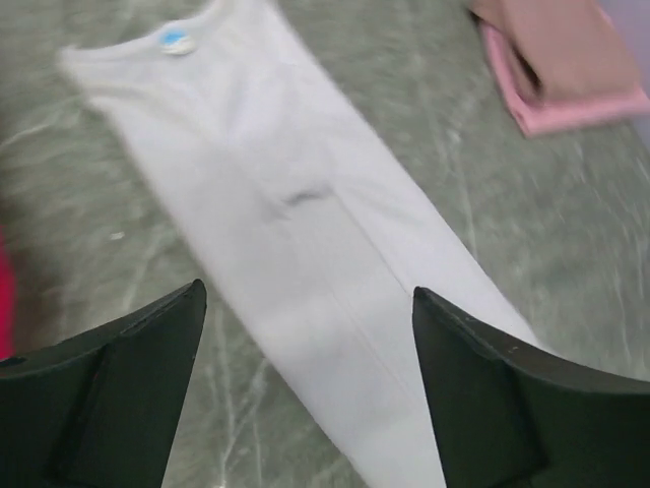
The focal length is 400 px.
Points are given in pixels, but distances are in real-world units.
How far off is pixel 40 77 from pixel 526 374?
17.87 inches

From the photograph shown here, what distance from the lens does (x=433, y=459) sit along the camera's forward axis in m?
0.38

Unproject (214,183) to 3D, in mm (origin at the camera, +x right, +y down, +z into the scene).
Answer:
(-107, -62, 389)

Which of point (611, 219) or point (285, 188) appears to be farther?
point (611, 219)

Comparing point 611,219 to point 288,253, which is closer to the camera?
point 288,253

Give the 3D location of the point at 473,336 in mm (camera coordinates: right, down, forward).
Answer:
(36, 21, 95)

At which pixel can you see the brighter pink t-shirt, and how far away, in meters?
[578, 108], 0.573 meters

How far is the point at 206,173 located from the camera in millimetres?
389

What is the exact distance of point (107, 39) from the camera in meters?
0.39

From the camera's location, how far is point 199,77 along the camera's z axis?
0.42 metres

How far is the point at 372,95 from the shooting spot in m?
0.48

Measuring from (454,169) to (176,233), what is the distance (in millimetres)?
336

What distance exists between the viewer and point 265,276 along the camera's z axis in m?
0.38

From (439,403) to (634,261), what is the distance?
60.2 cm

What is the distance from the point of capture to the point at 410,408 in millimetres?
391

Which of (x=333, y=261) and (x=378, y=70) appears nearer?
(x=333, y=261)

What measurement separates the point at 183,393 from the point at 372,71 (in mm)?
465

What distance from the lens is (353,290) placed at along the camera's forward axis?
0.41 meters
